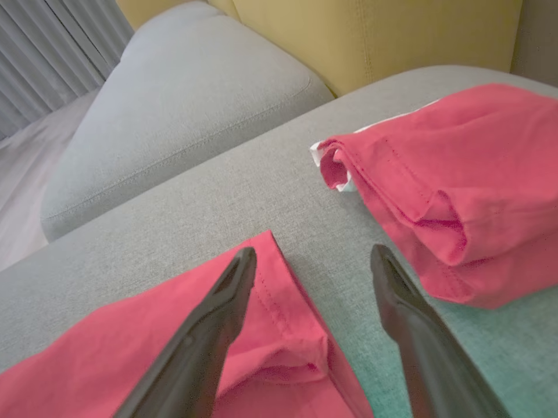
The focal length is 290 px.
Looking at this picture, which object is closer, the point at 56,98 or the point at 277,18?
the point at 277,18

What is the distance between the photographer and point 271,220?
205 millimetres

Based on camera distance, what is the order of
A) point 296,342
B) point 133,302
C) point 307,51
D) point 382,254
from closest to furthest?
point 382,254 → point 296,342 → point 133,302 → point 307,51

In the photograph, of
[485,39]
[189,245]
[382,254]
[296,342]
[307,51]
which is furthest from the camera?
[307,51]

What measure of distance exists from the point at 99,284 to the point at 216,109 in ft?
1.122

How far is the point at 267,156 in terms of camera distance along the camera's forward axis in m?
0.282

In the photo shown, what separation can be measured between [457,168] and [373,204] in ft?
0.130

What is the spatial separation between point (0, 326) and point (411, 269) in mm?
310

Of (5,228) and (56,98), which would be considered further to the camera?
(56,98)

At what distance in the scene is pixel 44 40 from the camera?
278.8 centimetres

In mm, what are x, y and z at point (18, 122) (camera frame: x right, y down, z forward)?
(-2578, -860, 3074)

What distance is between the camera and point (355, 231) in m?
0.172

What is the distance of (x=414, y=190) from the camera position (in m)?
0.122

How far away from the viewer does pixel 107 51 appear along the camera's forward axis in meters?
2.963

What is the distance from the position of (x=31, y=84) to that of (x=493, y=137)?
153.15 inches

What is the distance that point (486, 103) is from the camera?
160mm

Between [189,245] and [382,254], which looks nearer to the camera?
[382,254]

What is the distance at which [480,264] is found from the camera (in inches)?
4.05

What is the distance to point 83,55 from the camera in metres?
2.930

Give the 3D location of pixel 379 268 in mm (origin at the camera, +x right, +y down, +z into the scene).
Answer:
(33, 20, 91)

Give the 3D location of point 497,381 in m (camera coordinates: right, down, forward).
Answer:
(0.086, 0.068, 0.098)

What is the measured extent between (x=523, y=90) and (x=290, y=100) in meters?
0.337

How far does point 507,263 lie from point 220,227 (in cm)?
17.8
